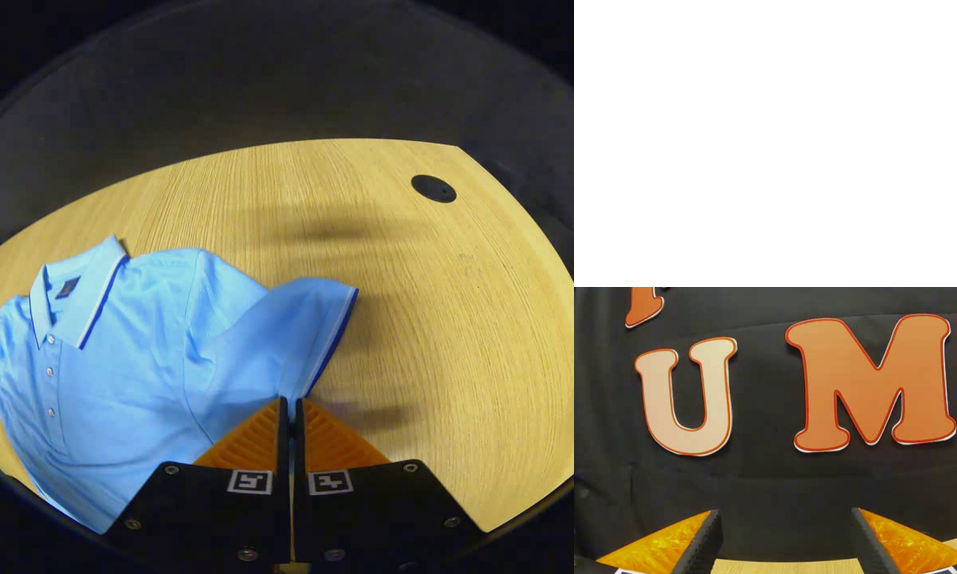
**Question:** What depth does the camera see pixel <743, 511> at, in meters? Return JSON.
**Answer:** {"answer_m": 0.657}

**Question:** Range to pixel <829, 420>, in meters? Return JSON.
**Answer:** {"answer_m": 0.554}

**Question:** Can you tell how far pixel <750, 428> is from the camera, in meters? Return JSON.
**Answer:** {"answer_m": 0.603}

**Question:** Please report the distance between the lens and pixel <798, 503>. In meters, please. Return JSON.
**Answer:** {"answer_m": 0.625}

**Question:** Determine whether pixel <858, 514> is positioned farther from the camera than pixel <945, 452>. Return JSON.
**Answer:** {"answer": false}

